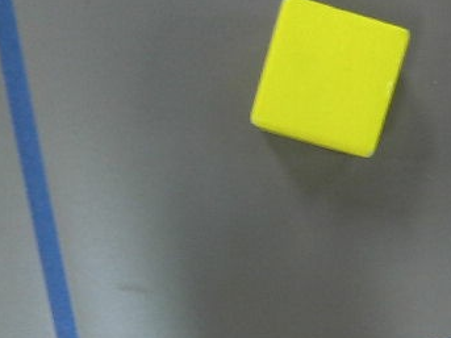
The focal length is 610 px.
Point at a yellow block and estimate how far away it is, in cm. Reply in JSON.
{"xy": [333, 62], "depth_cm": 22.9}
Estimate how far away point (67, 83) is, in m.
0.27
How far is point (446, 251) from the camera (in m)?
0.29
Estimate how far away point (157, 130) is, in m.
0.28
